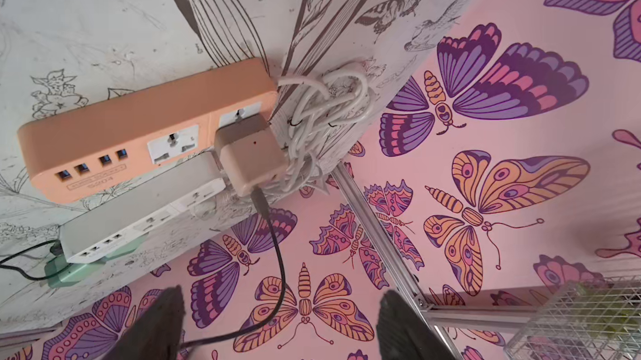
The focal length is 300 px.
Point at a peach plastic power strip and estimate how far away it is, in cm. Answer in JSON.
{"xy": [99, 145], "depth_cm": 17.5}
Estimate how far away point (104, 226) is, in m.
0.288
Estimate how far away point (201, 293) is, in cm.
69.8
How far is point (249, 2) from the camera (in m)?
0.184
